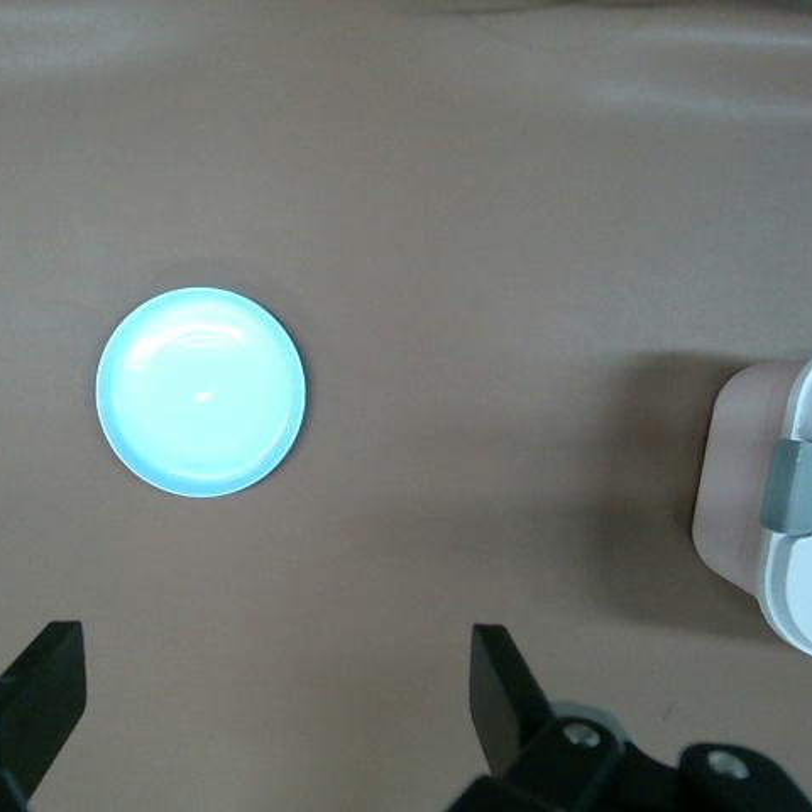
[INFO] tool-frame up/down offset to the light blue plate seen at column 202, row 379: Up 55 mm.
[INFO] the light blue plate lateral side relative to the gripper: Left.
[INFO] jaw tips to the light blue plate forward along the approach axis: 432 mm.
